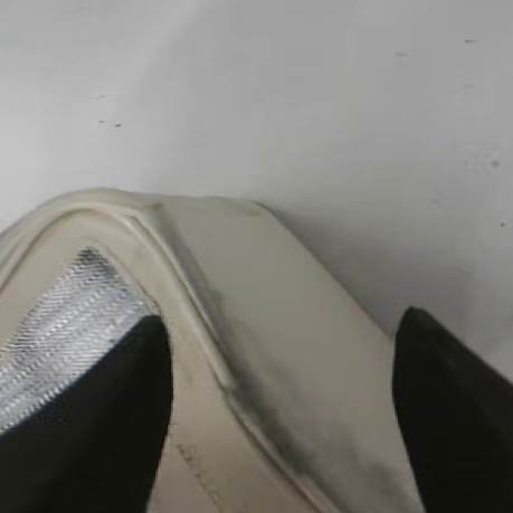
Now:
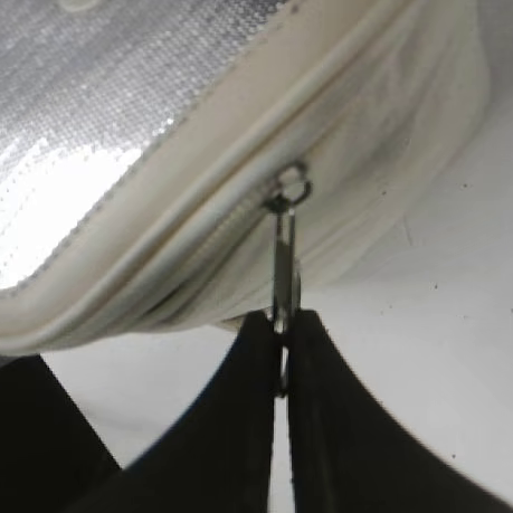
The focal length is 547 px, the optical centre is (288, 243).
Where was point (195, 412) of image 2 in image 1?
on the gripper
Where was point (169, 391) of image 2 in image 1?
out of view
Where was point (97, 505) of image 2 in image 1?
on the gripper
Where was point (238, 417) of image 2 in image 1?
on the gripper
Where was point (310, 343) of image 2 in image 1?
on the gripper
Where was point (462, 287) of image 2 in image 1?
out of view
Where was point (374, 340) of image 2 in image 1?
out of view
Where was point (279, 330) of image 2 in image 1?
on the gripper
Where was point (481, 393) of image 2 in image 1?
out of view
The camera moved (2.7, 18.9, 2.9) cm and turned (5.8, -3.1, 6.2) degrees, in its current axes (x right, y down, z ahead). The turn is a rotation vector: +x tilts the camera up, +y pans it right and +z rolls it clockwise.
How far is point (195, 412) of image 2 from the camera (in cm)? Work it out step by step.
Same point in image 1: it moves with the camera, so can't triangulate
Depth by eye ≈ 8.1 cm
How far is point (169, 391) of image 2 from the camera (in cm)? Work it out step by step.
Same point in image 1: out of view, so can't triangulate
Depth by eye ≈ 24.8 cm
